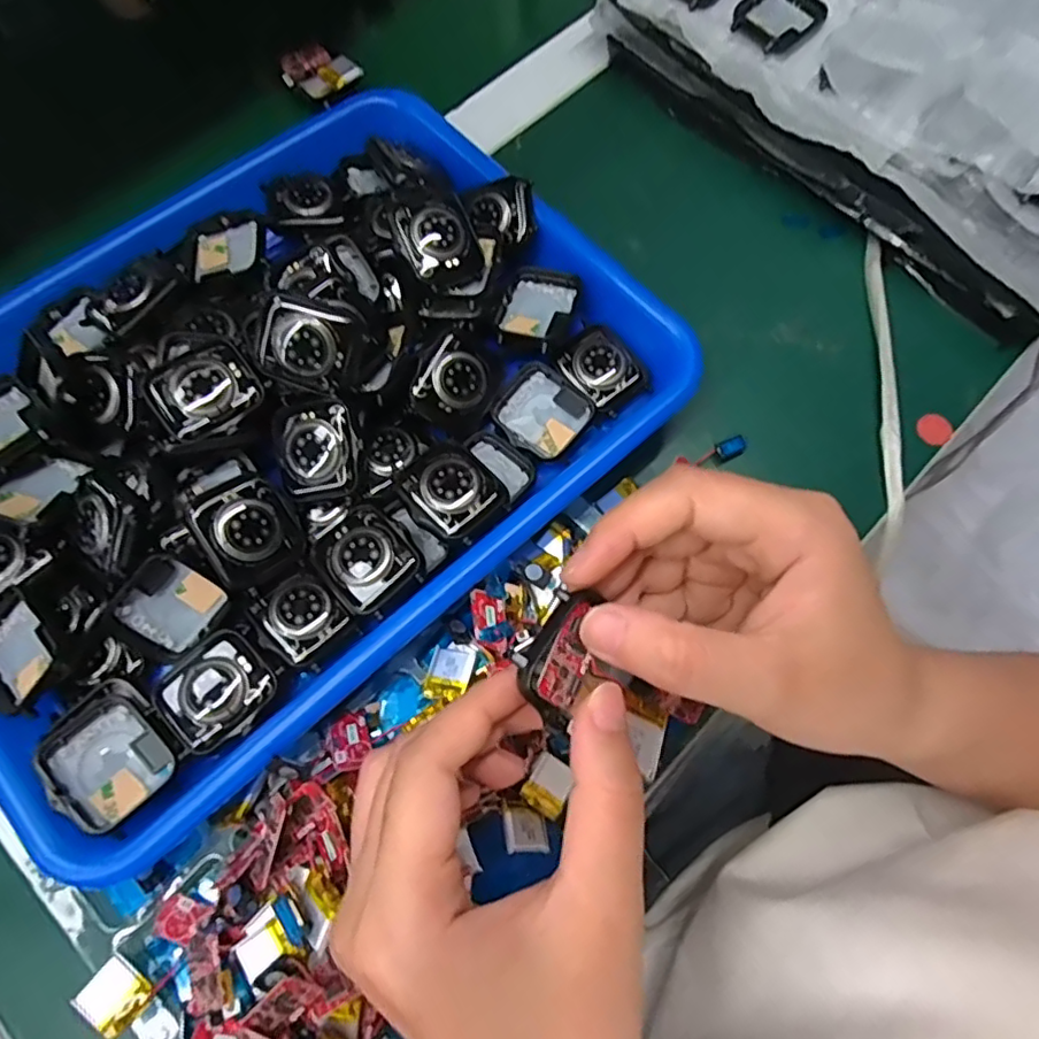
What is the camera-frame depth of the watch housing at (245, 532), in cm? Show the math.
Edges: (218, 485), (277, 581)
Actual size across the view ≈ 4.5 cm
Size in pixels = √((277 - 218)² + (581 - 485)²) = 113 px
Focal length ≈ 650 px
Depth = focal length × actual size / size in pixels = 650 × 4.5 / 113 = 25.9 cm
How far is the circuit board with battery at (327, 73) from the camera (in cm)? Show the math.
Edges: (281, 73), (364, 73)
Actual size across the view ≈ 4.9 cm
Size in pixels = 364 - 281 = 83 px
Depth = focal length × actual size / size in pixels = 650 × 4.9 / 83 = 38.4 cm
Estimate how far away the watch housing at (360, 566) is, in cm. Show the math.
Edges: (334, 528), (397, 594)
Actual size across the view ≈ 3.8 cm
Size in pixels = √((397 - 334)² + (594 - 528)²) = 91 px
Depth = focal length × actual size / size in pixels = 650 × 3.8 / 91 = 27.1 cm
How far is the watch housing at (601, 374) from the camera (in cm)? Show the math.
Edges: (574, 338), (627, 398)
Actual size across the view ≈ 3.7 cm
Size in pixels = √((627 - 574)² + (398 - 338)²) = 80 px
Depth = focal length × actual size / size in pixels = 650 × 3.7 / 80 = 30.1 cm
